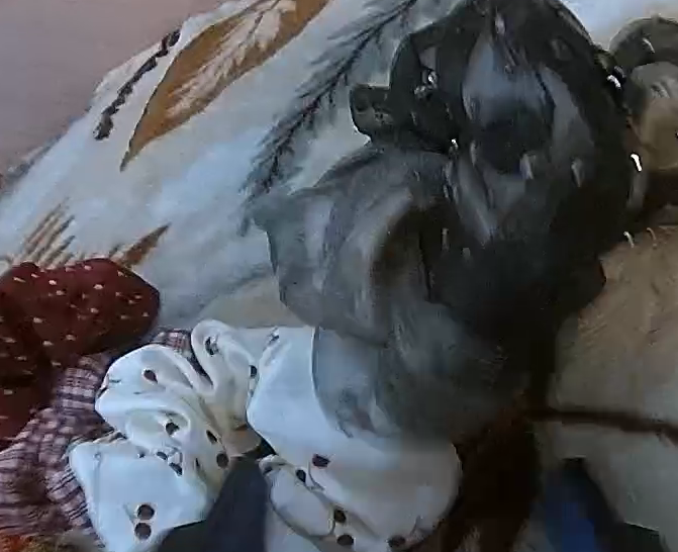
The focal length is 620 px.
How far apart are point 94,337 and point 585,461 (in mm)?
141

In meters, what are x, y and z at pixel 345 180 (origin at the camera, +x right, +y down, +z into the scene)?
(0.001, -0.017, 0.112)

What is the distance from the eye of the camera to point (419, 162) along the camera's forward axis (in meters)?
0.10

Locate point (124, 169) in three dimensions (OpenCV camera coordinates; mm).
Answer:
(-112, -56, 307)

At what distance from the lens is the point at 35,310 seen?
0.16 metres

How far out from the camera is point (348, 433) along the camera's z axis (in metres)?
0.10

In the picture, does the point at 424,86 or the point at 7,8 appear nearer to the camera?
the point at 424,86

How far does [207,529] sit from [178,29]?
0.45m

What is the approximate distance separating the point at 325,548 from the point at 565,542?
0.146 ft

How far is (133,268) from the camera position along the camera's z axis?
246 mm

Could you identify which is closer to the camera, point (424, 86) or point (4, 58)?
point (424, 86)

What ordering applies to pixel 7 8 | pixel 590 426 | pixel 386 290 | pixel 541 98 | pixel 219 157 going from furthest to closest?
pixel 7 8
pixel 219 157
pixel 590 426
pixel 386 290
pixel 541 98

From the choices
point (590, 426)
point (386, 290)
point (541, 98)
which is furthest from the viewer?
point (590, 426)

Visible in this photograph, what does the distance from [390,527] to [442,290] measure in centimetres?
4.9

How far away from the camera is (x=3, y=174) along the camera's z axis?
0.54 m

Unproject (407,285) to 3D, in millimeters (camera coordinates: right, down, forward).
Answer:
(10, 1, 92)

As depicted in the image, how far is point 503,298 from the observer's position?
8.0 centimetres

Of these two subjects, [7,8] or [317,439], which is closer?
[317,439]

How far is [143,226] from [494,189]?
212mm

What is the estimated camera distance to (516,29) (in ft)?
0.26

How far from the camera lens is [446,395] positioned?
89 millimetres

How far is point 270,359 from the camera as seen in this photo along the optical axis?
0.12 m

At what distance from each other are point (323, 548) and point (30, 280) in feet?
0.38
